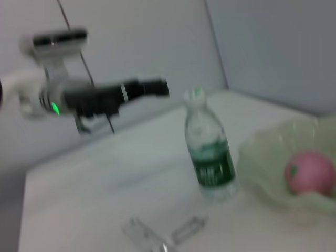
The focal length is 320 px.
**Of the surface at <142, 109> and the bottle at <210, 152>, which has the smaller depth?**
the bottle at <210, 152>

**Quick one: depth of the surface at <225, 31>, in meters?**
approx. 0.826 meters

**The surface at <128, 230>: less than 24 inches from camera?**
yes

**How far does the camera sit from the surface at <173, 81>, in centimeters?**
approx. 89.1 centimeters

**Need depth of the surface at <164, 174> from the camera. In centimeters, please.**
approx. 60.0 centimeters

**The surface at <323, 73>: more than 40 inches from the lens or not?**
no

